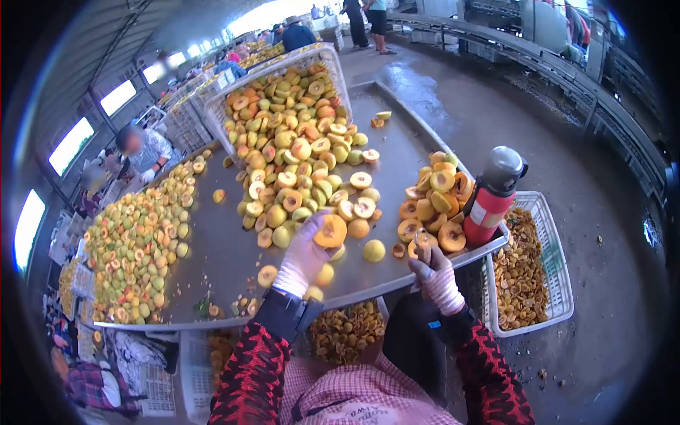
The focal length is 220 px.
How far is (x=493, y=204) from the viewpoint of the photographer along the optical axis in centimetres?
35.9

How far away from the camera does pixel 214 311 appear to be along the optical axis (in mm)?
534

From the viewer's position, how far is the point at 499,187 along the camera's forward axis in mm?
325

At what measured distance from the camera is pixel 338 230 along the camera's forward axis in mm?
407

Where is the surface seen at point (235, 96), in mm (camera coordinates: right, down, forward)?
(-481, -523, 739)

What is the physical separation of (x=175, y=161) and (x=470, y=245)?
198.9 centimetres

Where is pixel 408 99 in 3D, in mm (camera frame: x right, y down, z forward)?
(521, -1031, 1640)

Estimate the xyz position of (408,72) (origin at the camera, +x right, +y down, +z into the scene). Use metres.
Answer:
(0.677, -1.639, 1.977)

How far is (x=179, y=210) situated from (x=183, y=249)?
0.924 feet

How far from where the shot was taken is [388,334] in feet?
1.800

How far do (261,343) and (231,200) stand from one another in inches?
29.08

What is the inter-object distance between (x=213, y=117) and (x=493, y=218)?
926 mm

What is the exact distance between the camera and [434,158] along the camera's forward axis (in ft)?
2.005

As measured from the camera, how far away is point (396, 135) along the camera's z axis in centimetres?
80.3

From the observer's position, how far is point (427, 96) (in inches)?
63.64

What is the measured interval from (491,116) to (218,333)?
97.45 inches

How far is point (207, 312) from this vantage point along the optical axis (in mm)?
530

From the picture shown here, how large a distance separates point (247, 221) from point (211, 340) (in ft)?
2.206
